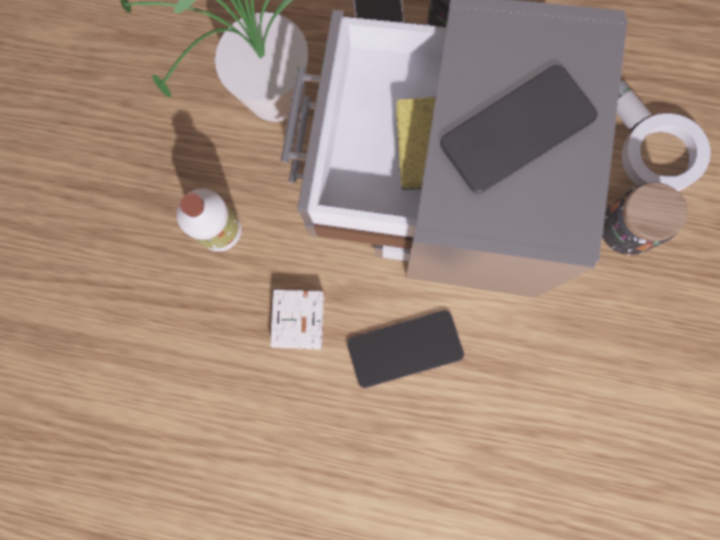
Prompt: What's the camera's distance to the bottle located at x=208, y=219 in centimeters?
Response: 83.3

Prompt: What's the spatial distance between the battery located at x=630, y=106 and the bottle located at x=208, y=219 in centimeters?
Response: 60.7

Prompt: Of the spot at pixel x=545, y=141 and the battery located at x=630, y=106, which has the smaller depth?
Response: spot at pixel x=545, y=141

Prompt: between the spot at pixel x=478, y=220 and the spot at pixel x=382, y=358 which is further from camera
Response: spot at pixel x=382, y=358

